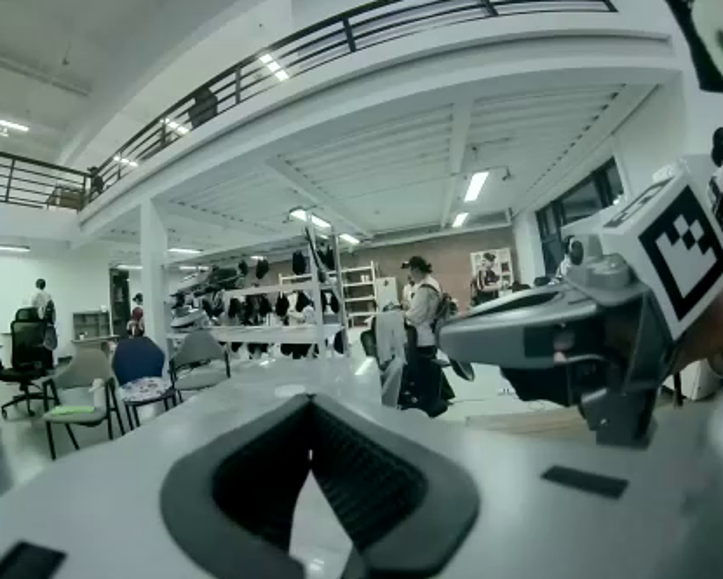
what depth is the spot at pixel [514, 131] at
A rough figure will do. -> 250 centimetres
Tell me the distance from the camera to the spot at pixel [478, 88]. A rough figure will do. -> 149 centimetres
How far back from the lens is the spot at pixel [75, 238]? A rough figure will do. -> 268 centimetres
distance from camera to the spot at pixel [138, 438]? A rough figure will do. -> 50 centimetres
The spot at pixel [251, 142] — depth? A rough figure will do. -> 184 centimetres
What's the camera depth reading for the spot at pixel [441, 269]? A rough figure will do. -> 549 centimetres
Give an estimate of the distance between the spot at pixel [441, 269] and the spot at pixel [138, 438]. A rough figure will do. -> 554 centimetres
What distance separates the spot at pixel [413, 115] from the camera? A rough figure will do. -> 215 centimetres
